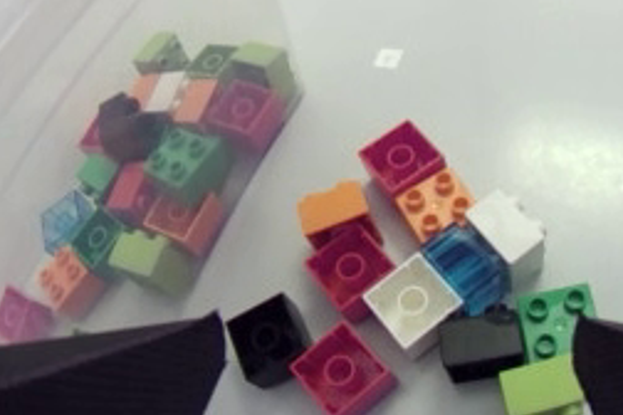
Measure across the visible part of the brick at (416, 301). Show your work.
True size ≈ 3.1 cm
Opposite edges: (386, 329), (441, 280)
Apparent size = √((441 − 386)² + (329 − 280)²) = 74 px
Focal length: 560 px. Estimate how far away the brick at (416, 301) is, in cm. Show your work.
Depth = focal length × true size ÷ apparent size = 560 × 3.1 ÷ 74 = 23.5 cm
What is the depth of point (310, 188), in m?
0.303
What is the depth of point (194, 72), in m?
0.239
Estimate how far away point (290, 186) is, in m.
0.307
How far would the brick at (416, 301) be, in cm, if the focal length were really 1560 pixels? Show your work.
Depth = focal length × true size ÷ apparent size = 1560 × 3.1 ÷ 74 = 65.4 cm
